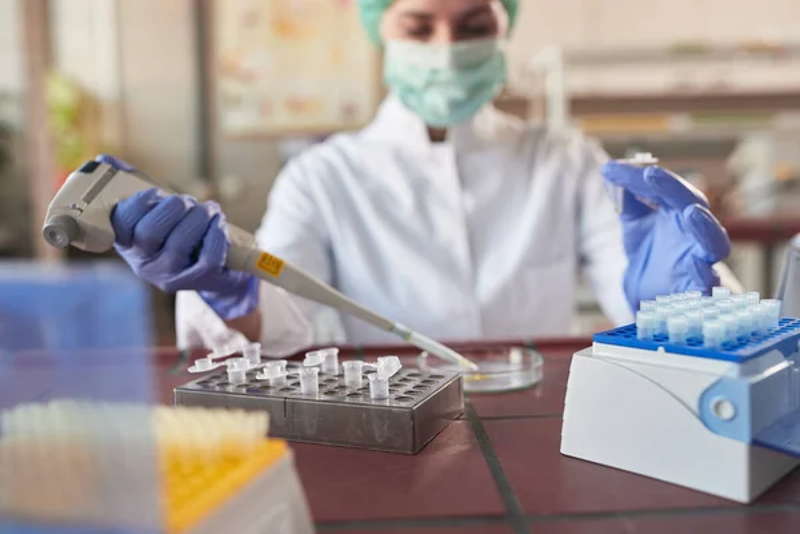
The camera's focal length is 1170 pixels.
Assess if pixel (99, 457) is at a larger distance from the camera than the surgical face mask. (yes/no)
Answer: no
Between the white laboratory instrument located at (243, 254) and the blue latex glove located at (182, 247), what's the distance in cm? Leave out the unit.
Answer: 4.3
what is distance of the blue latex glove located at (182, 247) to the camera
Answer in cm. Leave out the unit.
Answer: 77.9
